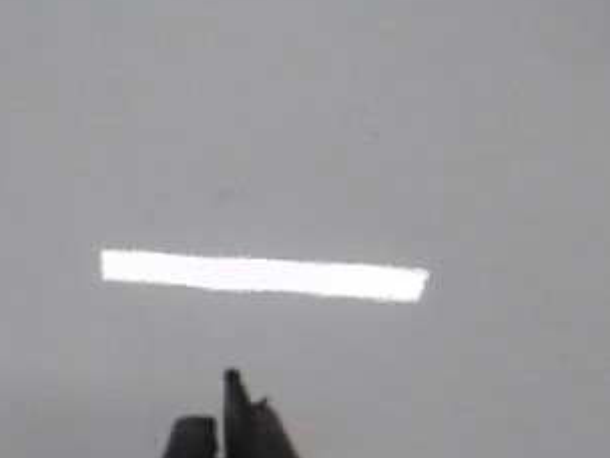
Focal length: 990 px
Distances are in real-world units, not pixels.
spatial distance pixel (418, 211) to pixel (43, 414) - 14 cm
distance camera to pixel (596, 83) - 35 cm
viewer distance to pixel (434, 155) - 35 cm
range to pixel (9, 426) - 32 cm
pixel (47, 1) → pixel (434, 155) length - 14 cm
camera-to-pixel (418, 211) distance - 34 cm
